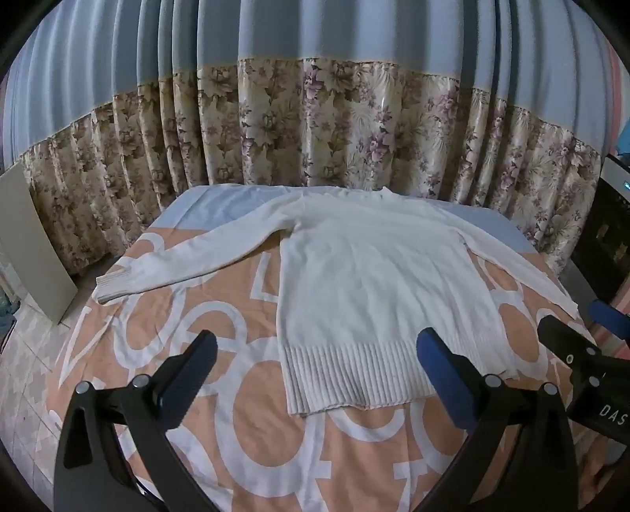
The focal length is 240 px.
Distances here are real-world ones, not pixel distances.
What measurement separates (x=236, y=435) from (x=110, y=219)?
4.861 ft

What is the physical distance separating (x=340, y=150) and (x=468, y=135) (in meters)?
0.49

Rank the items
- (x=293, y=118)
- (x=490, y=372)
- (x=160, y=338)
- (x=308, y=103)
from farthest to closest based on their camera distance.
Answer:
(x=293, y=118) > (x=308, y=103) > (x=160, y=338) > (x=490, y=372)

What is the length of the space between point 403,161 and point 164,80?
947 mm

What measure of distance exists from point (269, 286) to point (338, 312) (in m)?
0.12

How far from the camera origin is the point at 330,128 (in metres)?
0.76

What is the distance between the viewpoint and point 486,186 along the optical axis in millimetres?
723

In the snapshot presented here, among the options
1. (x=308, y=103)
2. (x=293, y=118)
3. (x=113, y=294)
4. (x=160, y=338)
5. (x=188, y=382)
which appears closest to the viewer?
(x=188, y=382)

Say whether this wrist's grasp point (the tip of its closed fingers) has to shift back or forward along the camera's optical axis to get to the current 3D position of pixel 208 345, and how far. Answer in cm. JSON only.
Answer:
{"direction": "back", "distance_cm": 3.2}

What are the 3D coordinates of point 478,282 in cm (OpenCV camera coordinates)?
(30.8, 4.5, 38.1)

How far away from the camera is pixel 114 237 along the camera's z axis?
1.12 metres

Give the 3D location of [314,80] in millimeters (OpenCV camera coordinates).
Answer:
(-4, -563, 615)

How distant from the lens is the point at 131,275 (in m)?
0.36

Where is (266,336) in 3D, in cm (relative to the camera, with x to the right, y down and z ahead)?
(-6.5, 10.3, 30.6)

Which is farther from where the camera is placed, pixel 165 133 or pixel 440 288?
pixel 165 133

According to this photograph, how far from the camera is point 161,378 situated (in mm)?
66

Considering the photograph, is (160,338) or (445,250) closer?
(160,338)

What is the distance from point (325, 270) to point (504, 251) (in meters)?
0.45

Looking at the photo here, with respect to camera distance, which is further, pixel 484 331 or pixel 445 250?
pixel 445 250

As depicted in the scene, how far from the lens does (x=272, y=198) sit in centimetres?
57.0

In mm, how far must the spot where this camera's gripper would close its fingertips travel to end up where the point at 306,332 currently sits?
186

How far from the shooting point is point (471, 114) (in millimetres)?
603

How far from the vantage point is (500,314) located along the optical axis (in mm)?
328

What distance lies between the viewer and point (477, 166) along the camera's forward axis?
717mm

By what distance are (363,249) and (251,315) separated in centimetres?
23.7

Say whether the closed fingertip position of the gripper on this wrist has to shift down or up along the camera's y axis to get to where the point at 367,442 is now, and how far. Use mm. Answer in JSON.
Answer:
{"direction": "down", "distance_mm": 157}

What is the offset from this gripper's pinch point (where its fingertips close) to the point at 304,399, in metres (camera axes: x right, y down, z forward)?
(-0.011, 0.117, 0.099)
